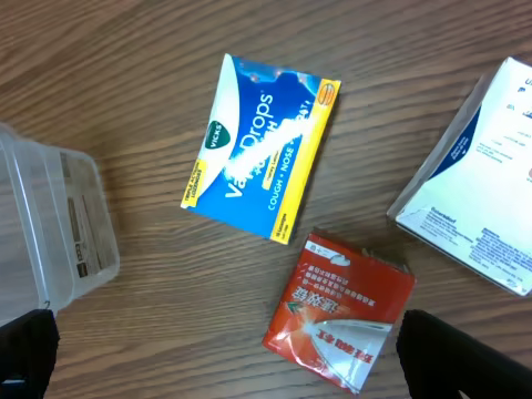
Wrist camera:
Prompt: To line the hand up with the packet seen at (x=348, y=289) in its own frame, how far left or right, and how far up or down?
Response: Shift 8.0 cm right and 7.8 cm down.

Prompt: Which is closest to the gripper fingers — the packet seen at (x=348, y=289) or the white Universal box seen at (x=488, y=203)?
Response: It's the packet that's closer.

